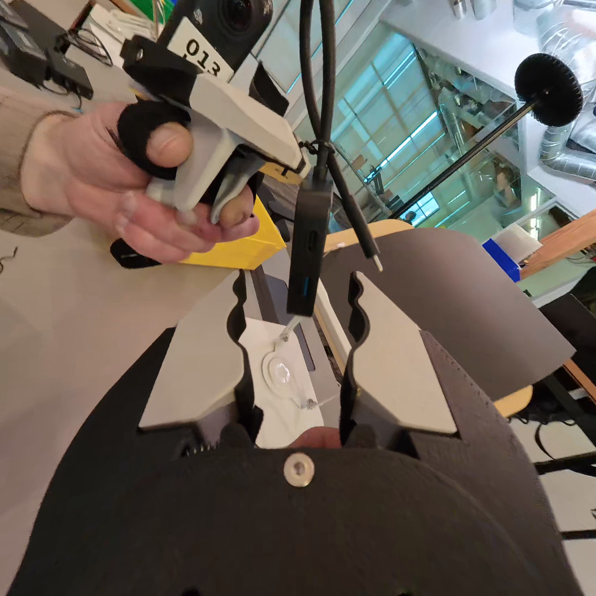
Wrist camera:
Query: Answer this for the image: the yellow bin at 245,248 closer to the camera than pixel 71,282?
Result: nope
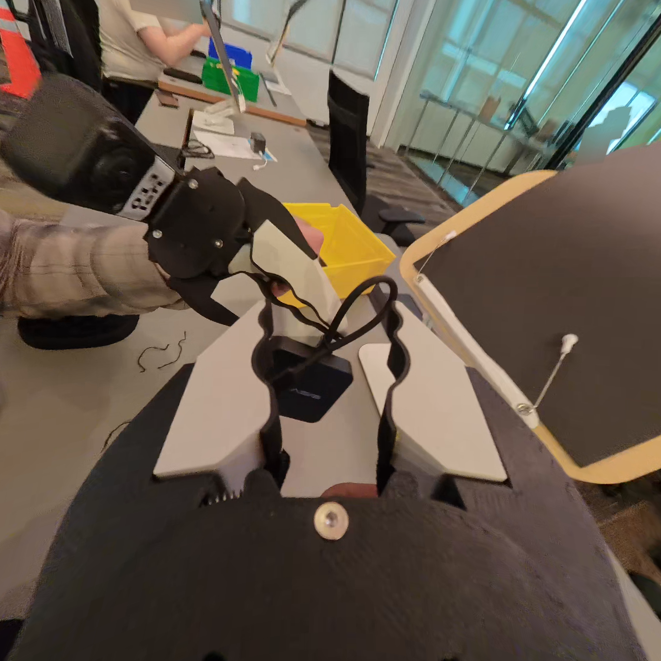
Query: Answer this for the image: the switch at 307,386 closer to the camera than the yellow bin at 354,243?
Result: yep
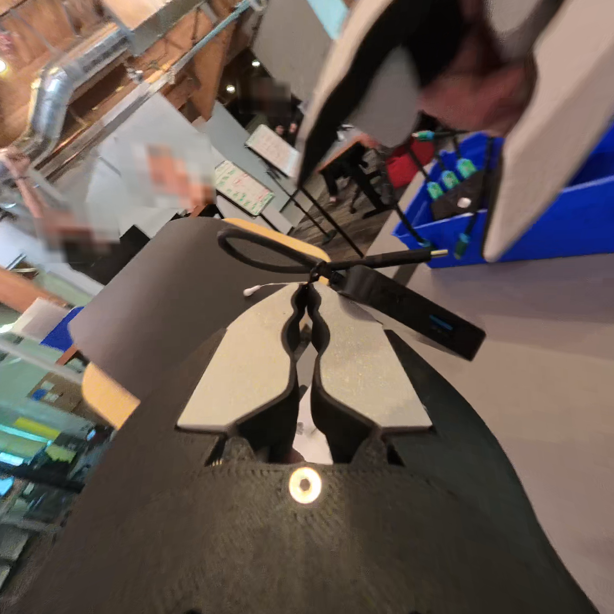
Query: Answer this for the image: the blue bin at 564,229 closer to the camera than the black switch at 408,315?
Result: nope
